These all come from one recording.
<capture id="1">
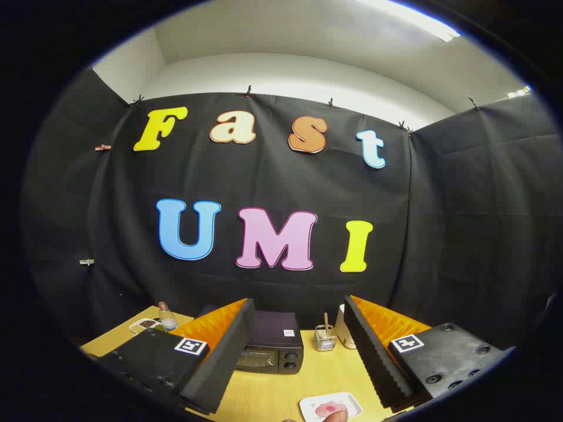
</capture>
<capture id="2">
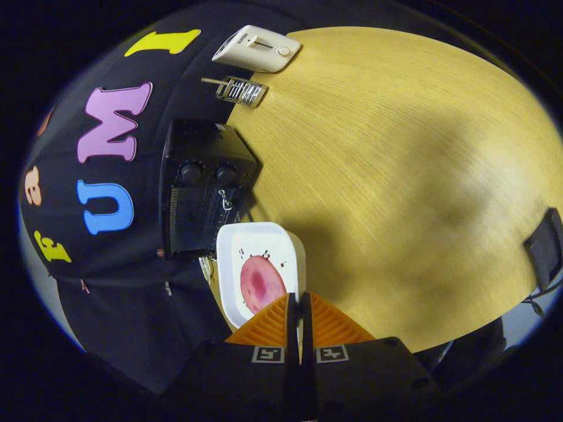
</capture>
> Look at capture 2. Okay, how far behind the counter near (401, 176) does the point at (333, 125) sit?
6.6 cm
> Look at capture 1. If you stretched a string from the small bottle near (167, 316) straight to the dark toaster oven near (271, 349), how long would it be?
39.1 cm
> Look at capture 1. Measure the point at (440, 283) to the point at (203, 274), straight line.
121.7 cm
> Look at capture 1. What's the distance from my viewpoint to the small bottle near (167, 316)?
47.1 cm
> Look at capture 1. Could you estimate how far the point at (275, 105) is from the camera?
86.0 cm
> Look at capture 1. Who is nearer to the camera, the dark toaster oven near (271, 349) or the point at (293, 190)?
the dark toaster oven near (271, 349)
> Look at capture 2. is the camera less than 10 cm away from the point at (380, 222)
no
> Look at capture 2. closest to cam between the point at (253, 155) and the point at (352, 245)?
the point at (352, 245)
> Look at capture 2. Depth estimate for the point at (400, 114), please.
15.5 cm
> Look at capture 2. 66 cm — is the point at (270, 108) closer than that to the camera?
yes
